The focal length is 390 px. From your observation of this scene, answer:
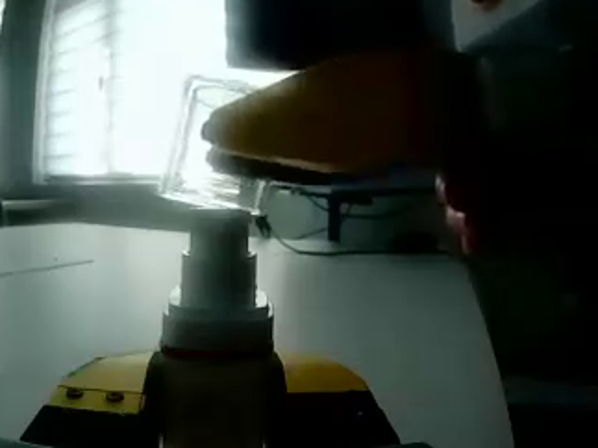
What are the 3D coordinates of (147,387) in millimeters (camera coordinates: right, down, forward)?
(-34, 40, 83)

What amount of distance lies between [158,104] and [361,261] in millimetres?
1344

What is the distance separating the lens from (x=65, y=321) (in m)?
0.30

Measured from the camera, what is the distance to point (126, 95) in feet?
5.46

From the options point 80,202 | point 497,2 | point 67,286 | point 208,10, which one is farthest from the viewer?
point 80,202

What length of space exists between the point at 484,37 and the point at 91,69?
2096mm

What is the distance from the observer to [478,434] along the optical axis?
0.16m

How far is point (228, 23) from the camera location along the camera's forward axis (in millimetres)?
910

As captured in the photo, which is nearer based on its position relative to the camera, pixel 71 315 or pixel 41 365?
pixel 41 365

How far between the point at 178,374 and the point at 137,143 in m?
1.78

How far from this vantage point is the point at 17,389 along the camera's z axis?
0.558 feet

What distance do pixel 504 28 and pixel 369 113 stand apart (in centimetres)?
10.2

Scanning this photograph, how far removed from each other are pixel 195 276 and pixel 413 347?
0.776 ft

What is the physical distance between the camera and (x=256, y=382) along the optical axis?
9.2cm

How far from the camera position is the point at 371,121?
3.12 inches

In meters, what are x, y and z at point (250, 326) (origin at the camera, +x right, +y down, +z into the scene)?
(-0.011, 0.024, 0.091)

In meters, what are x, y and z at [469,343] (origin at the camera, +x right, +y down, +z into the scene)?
(0.138, 0.093, 0.278)

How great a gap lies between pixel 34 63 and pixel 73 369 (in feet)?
8.09

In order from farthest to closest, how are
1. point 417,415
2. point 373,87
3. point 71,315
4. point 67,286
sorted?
point 67,286
point 71,315
point 417,415
point 373,87

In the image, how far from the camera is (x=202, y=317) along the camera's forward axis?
0.288 ft

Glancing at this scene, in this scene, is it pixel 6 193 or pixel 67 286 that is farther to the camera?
pixel 6 193

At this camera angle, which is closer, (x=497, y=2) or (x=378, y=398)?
(x=497, y=2)

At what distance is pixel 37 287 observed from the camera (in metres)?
0.39
